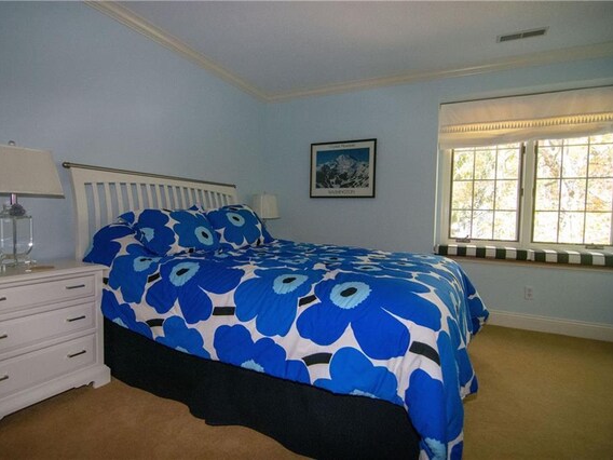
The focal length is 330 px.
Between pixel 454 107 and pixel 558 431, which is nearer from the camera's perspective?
pixel 558 431

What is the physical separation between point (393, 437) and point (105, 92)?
8.71 ft

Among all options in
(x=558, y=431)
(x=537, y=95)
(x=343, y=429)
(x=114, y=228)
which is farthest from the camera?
(x=537, y=95)

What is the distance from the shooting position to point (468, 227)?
11.5 feet

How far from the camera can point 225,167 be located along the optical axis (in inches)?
137

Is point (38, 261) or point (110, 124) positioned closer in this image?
point (38, 261)

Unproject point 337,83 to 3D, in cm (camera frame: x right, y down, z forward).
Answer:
(33, -158, 359)

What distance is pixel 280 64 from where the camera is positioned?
3134mm

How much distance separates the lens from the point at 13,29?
70.0 inches

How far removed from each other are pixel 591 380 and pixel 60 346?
314 cm

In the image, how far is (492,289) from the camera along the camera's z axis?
3267 mm

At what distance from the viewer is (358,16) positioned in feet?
7.84

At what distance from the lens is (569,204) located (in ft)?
10.4

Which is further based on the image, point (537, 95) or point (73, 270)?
point (537, 95)

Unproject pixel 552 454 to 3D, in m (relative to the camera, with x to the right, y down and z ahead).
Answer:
(1.06, 0.97, 1.49)

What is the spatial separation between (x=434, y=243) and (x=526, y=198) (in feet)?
3.05

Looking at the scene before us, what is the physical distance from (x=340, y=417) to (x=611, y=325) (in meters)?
2.92

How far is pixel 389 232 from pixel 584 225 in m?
1.71

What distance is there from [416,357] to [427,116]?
2.87m

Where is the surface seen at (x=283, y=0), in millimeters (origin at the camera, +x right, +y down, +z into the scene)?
(-158, -1521, 2182)

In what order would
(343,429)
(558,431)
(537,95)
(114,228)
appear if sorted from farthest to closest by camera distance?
(537,95), (114,228), (558,431), (343,429)

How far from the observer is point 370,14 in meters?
2.36

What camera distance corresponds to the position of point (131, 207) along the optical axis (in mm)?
2441
